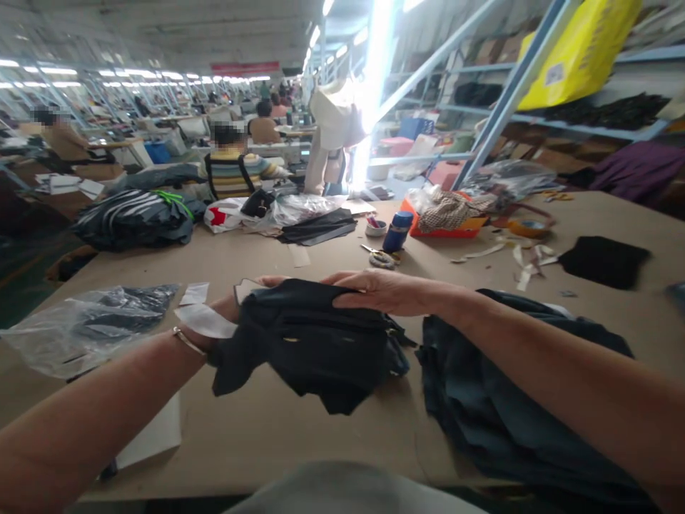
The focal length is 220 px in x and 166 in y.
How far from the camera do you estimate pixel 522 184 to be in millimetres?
1223

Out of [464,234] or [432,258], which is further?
[464,234]

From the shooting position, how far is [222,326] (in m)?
0.172

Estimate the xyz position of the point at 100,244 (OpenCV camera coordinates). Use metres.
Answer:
(-0.945, -0.065, 0.745)

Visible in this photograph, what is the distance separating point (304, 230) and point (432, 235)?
0.527 m

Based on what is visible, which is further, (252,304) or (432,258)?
(432,258)

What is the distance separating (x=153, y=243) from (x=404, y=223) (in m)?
0.980

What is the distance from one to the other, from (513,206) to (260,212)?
1.281 m

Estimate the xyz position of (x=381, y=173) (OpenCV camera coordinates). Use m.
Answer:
(0.265, -0.790, 1.682)

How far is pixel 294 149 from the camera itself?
173.9 cm

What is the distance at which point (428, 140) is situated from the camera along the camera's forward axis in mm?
1873

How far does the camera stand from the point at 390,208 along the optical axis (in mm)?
1243

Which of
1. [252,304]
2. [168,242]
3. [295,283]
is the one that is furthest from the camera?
[168,242]

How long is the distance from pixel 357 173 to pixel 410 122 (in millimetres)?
1349

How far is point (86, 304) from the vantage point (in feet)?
1.501

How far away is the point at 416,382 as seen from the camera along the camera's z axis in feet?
1.673

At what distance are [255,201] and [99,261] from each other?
70.8cm

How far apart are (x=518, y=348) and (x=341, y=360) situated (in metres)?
0.188

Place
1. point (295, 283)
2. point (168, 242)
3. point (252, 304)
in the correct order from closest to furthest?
point (252, 304) < point (295, 283) < point (168, 242)

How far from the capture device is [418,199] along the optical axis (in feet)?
3.215

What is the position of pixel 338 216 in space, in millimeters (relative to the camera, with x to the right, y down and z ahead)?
(-23, -251, 1069)

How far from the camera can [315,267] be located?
0.787 metres
